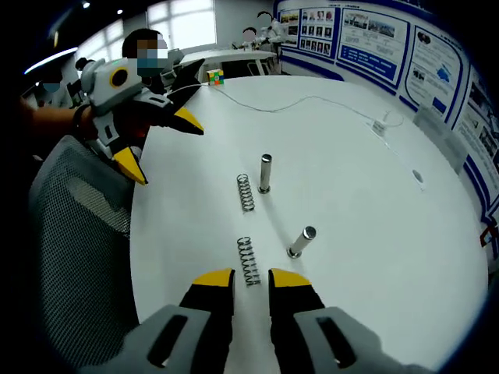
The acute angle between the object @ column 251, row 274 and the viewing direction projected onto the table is 12°.
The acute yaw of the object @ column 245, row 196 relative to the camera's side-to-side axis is 78°.
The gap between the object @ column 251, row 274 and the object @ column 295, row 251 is 37 mm.
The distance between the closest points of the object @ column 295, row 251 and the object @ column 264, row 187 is 80 mm.
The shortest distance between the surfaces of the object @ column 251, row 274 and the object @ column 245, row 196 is 35 mm.
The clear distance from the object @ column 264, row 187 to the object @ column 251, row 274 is 63 mm.
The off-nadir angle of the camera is 38°.
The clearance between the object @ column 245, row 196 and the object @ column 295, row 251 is 65 mm.
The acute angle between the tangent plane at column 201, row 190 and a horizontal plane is 0°.
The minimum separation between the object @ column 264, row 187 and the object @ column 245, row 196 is 10 mm.
